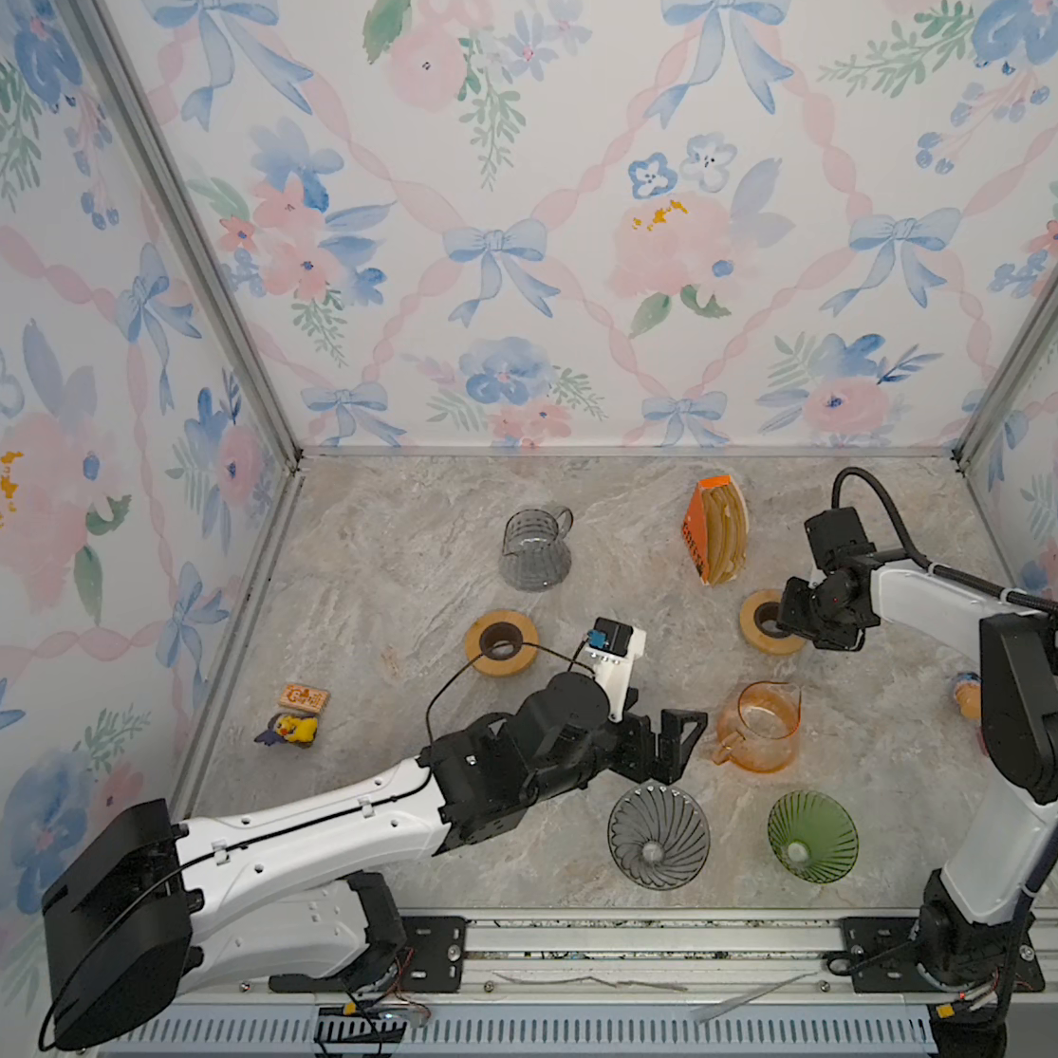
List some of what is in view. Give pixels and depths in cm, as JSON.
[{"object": "orange coffee filter packet", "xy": [716, 521], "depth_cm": 104.8}, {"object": "green glass dripper", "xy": [815, 838], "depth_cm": 82.5}, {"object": "clear grey glass pitcher", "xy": [534, 555], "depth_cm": 100.8}, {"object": "clear grey glass dripper", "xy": [658, 839], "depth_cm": 81.8}]
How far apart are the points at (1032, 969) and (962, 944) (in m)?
0.171
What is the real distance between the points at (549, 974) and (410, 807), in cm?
35.5
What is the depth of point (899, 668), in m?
0.984
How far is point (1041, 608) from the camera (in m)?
0.561
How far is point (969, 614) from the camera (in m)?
0.585
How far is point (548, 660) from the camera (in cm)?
98.8
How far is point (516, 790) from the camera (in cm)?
58.7
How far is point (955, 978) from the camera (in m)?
0.701
